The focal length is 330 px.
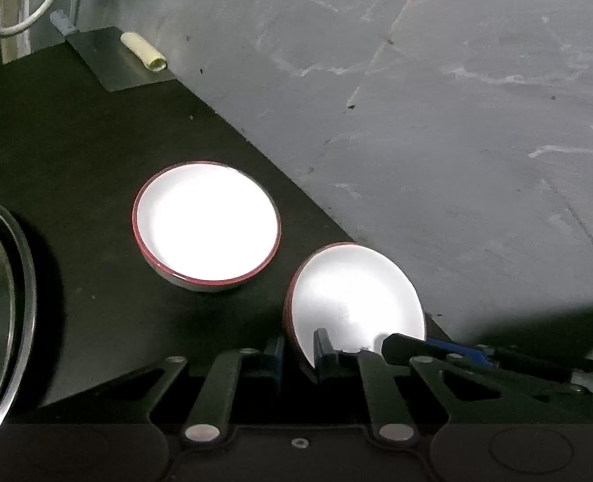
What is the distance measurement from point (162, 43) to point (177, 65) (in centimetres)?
4.1

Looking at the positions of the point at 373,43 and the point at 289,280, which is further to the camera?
the point at 289,280

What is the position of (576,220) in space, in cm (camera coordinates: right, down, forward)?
(17.3, -1.6, 15.2)

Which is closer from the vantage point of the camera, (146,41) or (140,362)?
(140,362)

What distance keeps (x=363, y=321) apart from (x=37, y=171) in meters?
0.266

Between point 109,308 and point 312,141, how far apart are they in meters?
0.191

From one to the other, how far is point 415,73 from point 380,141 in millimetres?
56

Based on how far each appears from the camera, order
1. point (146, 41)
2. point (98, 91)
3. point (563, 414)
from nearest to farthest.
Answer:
point (563, 414) < point (98, 91) < point (146, 41)

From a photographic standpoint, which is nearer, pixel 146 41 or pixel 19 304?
pixel 19 304

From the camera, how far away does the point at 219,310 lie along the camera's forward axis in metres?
0.200

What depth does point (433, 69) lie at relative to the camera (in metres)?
0.171

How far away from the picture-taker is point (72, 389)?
0.139m

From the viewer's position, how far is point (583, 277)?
161 mm

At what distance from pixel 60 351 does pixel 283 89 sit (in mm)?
244

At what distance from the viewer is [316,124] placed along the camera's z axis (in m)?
0.247

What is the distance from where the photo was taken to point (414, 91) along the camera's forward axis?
187 millimetres

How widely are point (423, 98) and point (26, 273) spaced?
10.02 inches

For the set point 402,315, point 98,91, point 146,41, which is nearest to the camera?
point 402,315

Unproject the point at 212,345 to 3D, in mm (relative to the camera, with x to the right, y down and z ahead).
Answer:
(-50, 62, 186)

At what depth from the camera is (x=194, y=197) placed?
0.202 meters

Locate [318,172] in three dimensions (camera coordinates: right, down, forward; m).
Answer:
(0.018, -0.056, 0.270)

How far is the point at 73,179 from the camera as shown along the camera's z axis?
0.690 feet

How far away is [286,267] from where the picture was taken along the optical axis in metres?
0.234
